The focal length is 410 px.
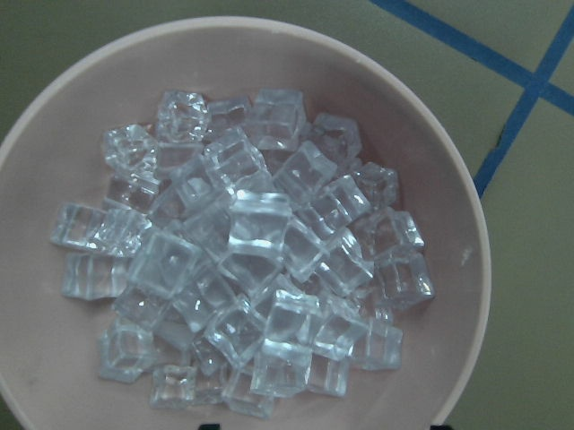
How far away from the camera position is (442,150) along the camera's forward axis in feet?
0.519

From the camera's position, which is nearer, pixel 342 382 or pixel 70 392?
pixel 70 392

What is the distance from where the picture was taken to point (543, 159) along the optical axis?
251 mm

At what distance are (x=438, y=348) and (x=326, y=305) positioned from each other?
0.174 feet

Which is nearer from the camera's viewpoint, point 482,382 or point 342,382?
point 342,382

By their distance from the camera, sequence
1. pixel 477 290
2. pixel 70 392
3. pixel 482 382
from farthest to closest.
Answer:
pixel 482 382
pixel 70 392
pixel 477 290

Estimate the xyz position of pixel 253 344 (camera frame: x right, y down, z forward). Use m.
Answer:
(-0.017, 0.064, 0.202)

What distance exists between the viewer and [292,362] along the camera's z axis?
20.2cm

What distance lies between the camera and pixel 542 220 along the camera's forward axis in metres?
0.255

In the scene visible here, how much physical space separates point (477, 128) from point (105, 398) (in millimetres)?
251

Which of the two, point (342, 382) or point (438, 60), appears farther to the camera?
point (438, 60)

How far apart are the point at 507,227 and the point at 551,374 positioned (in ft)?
0.334

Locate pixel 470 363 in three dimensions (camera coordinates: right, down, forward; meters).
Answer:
(0.072, 0.060, 0.165)

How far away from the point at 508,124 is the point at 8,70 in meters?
0.298

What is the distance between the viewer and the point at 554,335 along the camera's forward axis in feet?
0.864

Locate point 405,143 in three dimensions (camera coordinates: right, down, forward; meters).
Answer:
(0.051, -0.030, 0.178)

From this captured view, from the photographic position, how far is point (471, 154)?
251 millimetres

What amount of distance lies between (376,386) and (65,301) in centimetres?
15.9

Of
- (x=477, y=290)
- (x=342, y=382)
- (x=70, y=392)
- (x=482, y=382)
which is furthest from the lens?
(x=482, y=382)

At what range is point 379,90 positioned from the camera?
6.26 inches

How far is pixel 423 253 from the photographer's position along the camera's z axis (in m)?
0.202

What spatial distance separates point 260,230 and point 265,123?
60 mm

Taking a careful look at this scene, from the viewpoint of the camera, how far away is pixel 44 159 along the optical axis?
0.559ft
